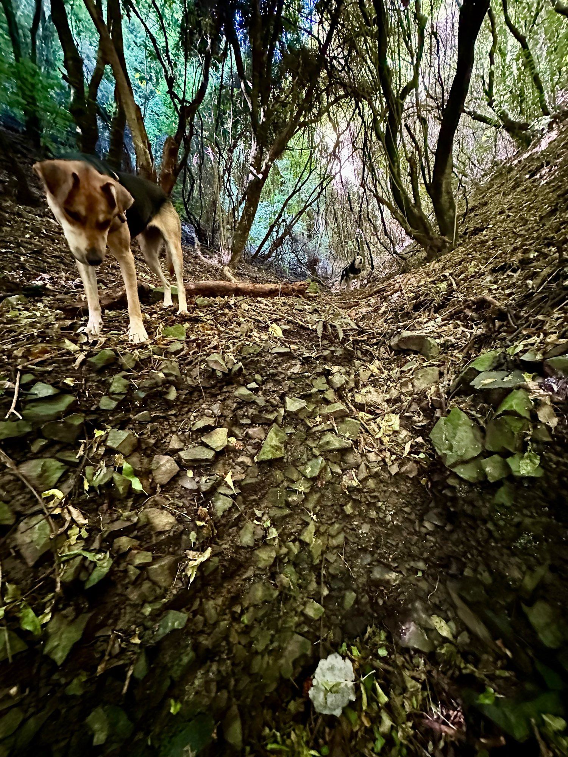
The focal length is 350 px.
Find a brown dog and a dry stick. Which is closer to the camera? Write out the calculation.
Brown dog: pixel (113, 226), depth ~ 136.1 cm
Dry stick: pixel (14, 399), depth ~ 102.5 cm
Depths: 102.5 < 136.1
Answer: dry stick
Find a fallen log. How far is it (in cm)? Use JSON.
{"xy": [192, 290], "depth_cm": 201.2}
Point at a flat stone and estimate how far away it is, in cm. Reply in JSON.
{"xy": [415, 343], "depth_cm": 155.9}
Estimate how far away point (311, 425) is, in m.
1.30
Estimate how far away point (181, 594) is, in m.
0.91
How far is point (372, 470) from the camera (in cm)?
121.4
